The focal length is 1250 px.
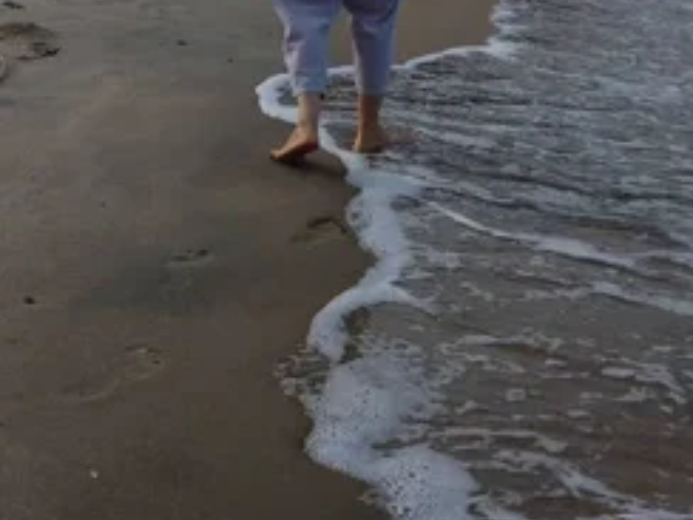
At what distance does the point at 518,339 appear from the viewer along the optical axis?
3.28 metres

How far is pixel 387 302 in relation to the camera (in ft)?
11.3

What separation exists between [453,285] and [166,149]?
4.32 ft

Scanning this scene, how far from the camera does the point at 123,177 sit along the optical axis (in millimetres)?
4095

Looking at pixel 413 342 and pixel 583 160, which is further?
pixel 583 160

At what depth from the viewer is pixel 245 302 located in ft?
11.1

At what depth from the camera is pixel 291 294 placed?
3464mm

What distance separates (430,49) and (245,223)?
2707mm

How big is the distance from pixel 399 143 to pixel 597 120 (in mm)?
922

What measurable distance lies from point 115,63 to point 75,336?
93.6 inches

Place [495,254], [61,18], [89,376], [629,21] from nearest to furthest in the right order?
[89,376], [495,254], [61,18], [629,21]

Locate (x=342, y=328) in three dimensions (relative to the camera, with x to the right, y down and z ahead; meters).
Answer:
(-0.01, 0.18, 3.29)

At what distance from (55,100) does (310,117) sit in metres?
0.98

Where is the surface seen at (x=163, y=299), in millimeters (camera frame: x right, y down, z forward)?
(-484, 105, 3339)

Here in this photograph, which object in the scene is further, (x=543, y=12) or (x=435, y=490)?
(x=543, y=12)

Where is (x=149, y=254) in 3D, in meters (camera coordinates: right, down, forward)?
(-0.56, -0.02, 3.59)

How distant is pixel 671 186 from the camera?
14.5 ft

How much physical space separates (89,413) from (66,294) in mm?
602

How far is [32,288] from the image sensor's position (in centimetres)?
332

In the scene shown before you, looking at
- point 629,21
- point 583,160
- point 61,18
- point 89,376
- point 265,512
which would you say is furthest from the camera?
point 629,21

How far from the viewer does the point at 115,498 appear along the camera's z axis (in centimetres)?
250

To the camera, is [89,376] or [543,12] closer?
[89,376]

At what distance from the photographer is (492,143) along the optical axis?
4843mm
